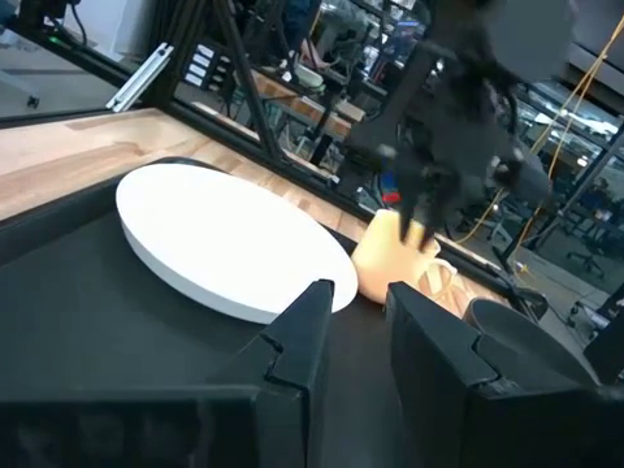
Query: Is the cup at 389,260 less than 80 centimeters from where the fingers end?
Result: Yep.
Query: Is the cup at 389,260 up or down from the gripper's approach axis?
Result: Down.
